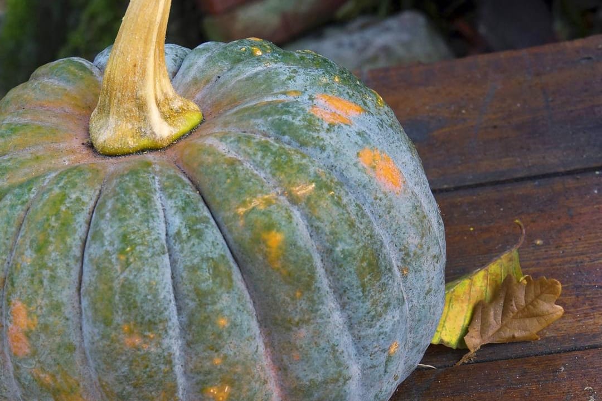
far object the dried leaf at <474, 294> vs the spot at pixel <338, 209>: The dried leaf at <474, 294>.
